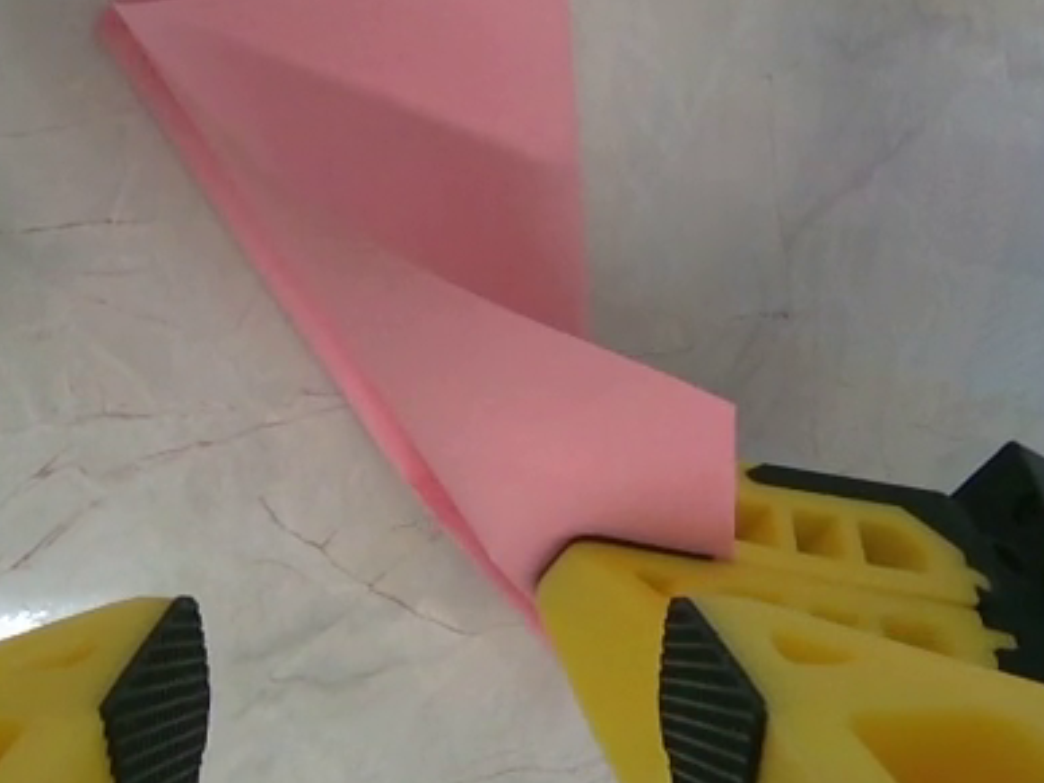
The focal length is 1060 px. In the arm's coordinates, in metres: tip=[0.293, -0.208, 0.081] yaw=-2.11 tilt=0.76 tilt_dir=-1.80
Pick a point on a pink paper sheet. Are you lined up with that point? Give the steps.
Pink paper sheet: at (375, 119)
Going straight down, the gripper lands at: (103, 437)
Offset right in the picture: about 0.044 m
Offset up in the picture: about 0.038 m
Picture right, in the arm's axes = (cos(yaw), sin(yaw)) = (cos(-2.11), sin(-2.11)) = (-0.513, -0.858)
Picture up, in the arm's axes = (-sin(yaw), cos(yaw)) = (0.858, -0.513)
Move = offset right * picture right + offset up * picture up = 0.044 * (-0.513, -0.858) + 0.038 * (0.858, -0.513) = (0.010, -0.057) m
New position = tip + move = (0.293, -0.208) + (0.010, -0.057) = (0.303, -0.265) m
Length of the move = sqrt(0.010^2 + (-0.057)^2) = 0.058 m
Lined up (within 0.02 m)? 0.058 >= 0.02, so no
